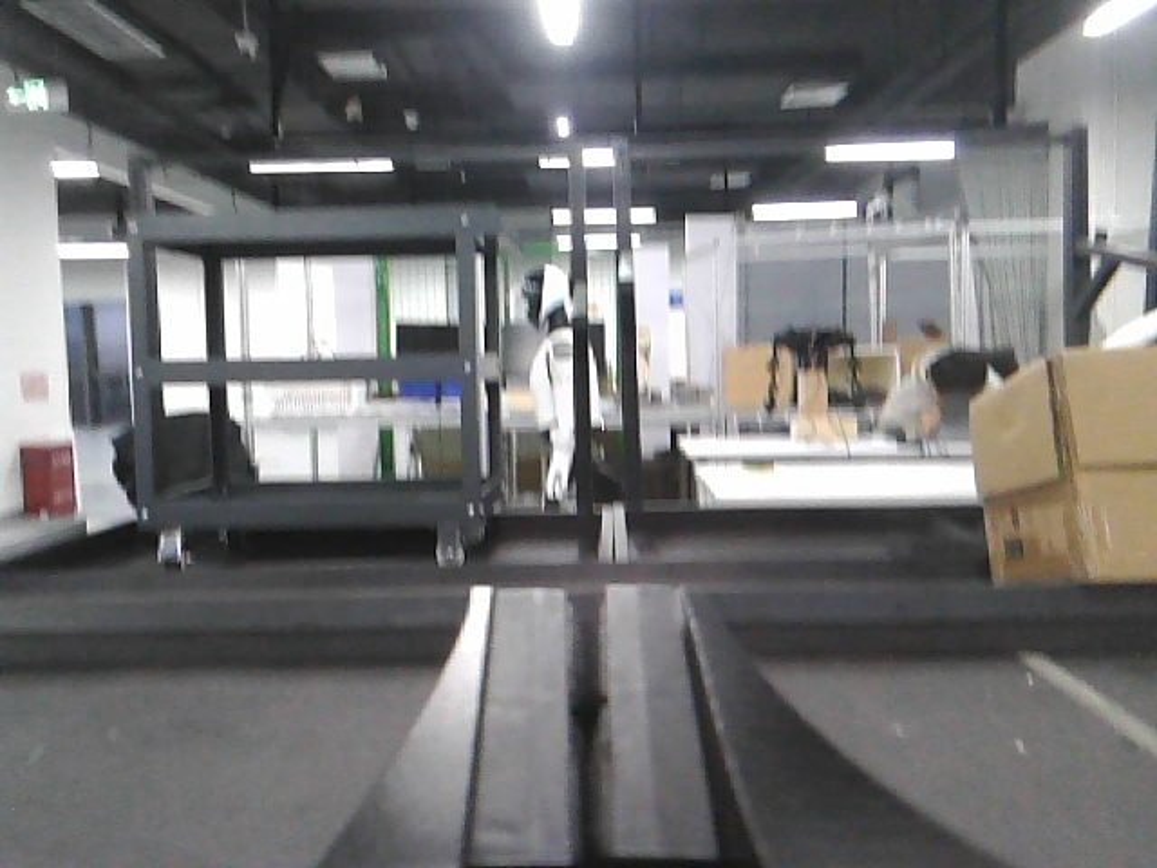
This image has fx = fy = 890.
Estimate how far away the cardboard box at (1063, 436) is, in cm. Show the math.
Actual span ≈ 25.2 cm
Edges: (1063, 355), (1063, 579)
Apparent span = 579 − 355 = 224 px
Depth = focal length × actual span / apparent span = 890 × 25.2 / 224 = 100.1 cm
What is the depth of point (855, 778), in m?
0.08
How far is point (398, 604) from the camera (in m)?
1.00
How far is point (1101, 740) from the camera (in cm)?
77.4
